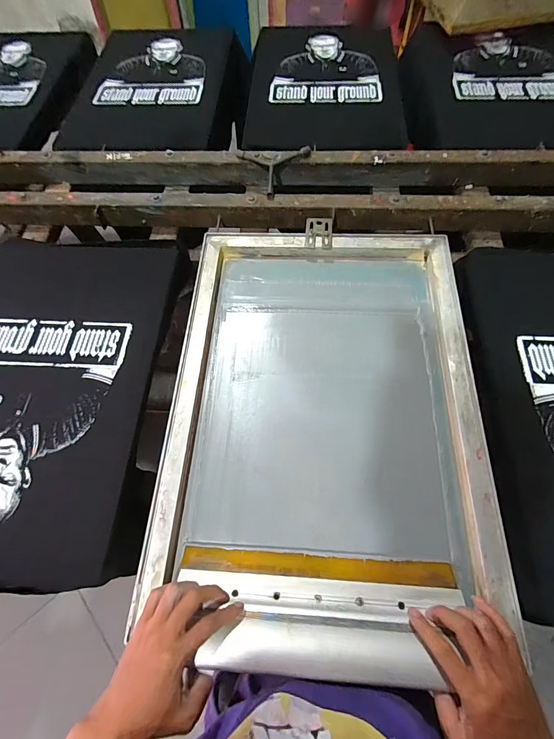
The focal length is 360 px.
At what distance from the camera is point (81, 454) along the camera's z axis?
558 millimetres

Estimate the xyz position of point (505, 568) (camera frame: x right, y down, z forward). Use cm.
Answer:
(28.4, 24.7, 44.6)

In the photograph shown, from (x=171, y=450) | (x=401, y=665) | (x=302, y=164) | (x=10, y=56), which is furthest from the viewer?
(x=10, y=56)

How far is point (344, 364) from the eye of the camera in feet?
1.967

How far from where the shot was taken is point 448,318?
60.1 centimetres

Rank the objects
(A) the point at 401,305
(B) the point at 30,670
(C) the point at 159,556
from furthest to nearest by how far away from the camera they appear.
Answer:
(B) the point at 30,670
(A) the point at 401,305
(C) the point at 159,556

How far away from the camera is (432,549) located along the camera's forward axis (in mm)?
475

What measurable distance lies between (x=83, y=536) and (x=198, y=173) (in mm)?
750

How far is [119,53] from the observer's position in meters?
1.086

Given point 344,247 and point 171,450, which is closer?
point 171,450

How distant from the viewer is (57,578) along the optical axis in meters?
0.503

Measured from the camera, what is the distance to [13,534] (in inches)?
20.26

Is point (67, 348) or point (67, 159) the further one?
point (67, 159)

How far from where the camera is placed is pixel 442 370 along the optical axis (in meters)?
0.579

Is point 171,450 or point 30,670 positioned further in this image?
point 30,670

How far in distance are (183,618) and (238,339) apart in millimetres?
408

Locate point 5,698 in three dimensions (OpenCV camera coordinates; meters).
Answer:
(-0.935, 1.133, 1.233)

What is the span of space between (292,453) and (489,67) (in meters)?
1.151

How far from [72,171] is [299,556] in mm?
942

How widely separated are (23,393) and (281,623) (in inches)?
21.22

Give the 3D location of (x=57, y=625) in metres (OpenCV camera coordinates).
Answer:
(-0.805, 0.941, 1.318)

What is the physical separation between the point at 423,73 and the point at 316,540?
1.176m

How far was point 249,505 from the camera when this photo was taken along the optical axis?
0.517 meters
